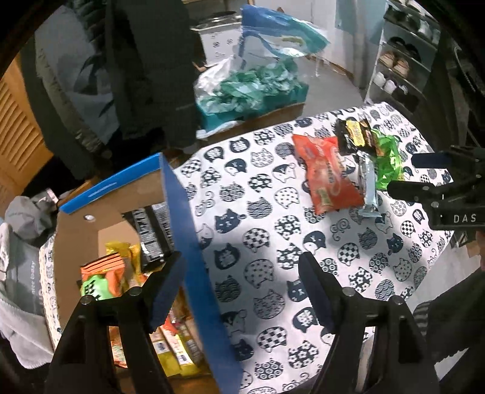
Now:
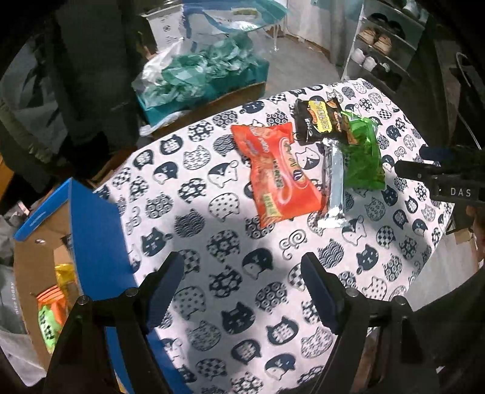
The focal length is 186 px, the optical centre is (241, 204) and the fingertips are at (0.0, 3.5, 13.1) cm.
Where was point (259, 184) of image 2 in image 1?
[314, 180]
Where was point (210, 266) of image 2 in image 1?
[278, 243]
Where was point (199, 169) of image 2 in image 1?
[264, 167]
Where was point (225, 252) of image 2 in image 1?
[289, 232]
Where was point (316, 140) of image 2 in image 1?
[352, 152]
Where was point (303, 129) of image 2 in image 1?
[343, 143]
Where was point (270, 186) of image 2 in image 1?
[324, 182]
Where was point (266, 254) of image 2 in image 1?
[321, 235]
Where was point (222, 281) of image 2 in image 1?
[288, 255]
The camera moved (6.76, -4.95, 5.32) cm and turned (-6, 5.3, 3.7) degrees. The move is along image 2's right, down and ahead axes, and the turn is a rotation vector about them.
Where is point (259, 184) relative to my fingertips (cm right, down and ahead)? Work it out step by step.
Same point in image 1: (314, 180)
Lens distortion: too large to triangulate
Estimated depth ≈ 23.6 cm
Right of the camera = (x − centre x) × depth ÷ focal length = (259 − 241) × 23.6 ÷ 186 = 2.3 cm
Down from the camera = (y − centre y) × depth ÷ focal length = (184 − 204) × 23.6 ÷ 186 = -2.5 cm
From the fingertips = (right, down, depth) − fingertips = (2.3, -2.5, 23.6) − (0.0, 3.5, 13.1) = (2.3, -6.0, 10.5) cm
Between the fingers? no
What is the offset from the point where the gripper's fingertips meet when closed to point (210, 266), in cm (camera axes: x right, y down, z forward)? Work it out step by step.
Same point in image 1: (278, 243)
Lens distortion: small
Without the rotation = (278, 243) rotated by (6, -5.3, -3.7) degrees = (262, 221)
Shift in x = 262 − 210 = 52 px
Pixels from centre = 262 − 241 = 21 px
Depth = (focal length × move right − pixels from centre × move ahead) ÷ shift = (186 × 6.76 − 21 × 5.32) ÷ 52 = (1257.36 − 111.72) ÷ 52 = 1145.64 ÷ 52 = 22.0 cm
Right of the camera ≈ -3.8 cm
Down from the camera ≈ 7.8 cm
From the fingertips = (right, down, depth) − fingertips = (-3.8, 7.8, 22.0) − (0.0, 3.5, 13.1) = (-3.8, 4.3, 8.9) cm
Between the fingers? no
